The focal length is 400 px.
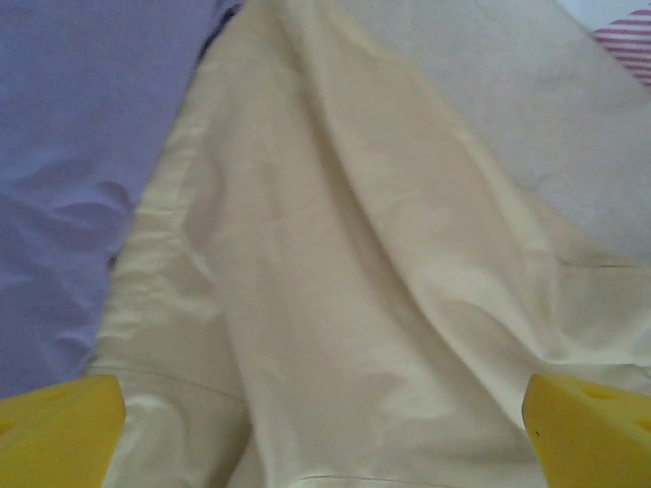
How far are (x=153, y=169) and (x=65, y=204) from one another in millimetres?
40

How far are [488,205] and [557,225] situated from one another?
0.067 meters

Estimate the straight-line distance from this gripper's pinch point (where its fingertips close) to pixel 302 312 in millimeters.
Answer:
136

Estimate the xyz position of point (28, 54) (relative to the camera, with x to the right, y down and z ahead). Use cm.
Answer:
(-11.9, -7.8, 16.2)

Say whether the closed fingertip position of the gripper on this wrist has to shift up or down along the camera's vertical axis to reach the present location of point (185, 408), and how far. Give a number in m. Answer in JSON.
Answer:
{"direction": "down", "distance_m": 0.050}

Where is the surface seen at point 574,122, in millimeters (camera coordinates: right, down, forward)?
(191, -92, 297)

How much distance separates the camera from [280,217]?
22.2cm

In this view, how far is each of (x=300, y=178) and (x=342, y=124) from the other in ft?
0.135

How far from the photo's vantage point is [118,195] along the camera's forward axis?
176 millimetres

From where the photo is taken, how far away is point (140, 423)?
20.1 cm

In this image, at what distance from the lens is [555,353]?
27.1cm

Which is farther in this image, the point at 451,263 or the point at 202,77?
the point at 451,263

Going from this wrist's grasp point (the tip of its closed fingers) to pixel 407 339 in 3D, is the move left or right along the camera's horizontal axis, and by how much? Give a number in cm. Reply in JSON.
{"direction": "right", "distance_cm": 5.5}

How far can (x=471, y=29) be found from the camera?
0.861 ft

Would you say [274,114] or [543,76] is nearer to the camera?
[274,114]

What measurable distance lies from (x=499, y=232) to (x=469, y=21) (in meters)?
0.142

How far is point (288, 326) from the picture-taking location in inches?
8.89

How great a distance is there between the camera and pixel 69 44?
16.5cm

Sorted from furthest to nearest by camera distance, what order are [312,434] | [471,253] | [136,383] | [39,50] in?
1. [471,253]
2. [312,434]
3. [136,383]
4. [39,50]

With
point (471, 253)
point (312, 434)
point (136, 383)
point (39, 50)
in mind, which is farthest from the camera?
point (471, 253)

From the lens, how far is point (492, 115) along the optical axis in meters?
0.270

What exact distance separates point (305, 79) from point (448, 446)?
25.1 cm

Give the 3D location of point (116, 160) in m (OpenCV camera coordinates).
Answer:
(-0.089, -0.037, 0.173)

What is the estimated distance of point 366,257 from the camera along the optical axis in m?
0.241

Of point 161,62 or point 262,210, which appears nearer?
point 161,62

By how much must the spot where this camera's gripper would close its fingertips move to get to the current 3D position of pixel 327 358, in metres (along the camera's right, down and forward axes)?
(0.004, 0.031, 0.142)

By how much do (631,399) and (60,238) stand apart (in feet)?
0.642
